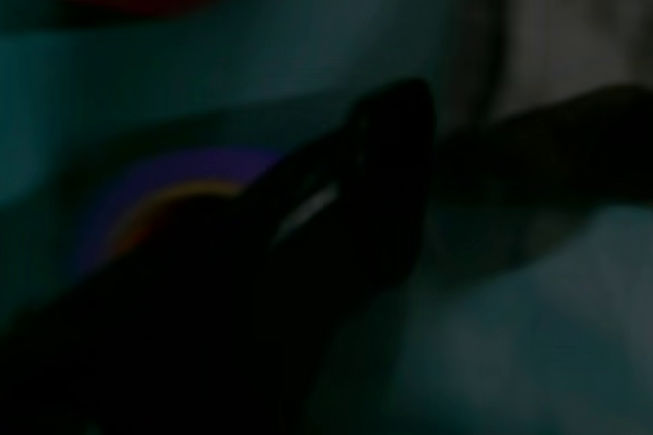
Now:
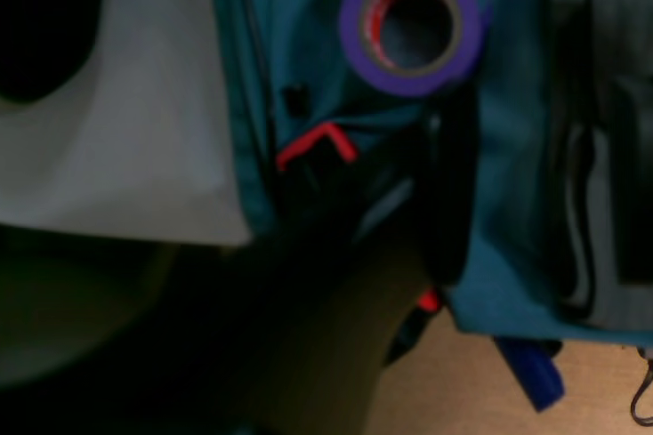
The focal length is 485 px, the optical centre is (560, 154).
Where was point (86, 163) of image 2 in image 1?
out of view
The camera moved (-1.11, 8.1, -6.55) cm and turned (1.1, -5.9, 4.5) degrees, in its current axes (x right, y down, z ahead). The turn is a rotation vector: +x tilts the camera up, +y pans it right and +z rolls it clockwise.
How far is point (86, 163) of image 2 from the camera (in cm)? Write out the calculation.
In image 1: out of view, so can't triangulate
Depth ~ 20.8 cm
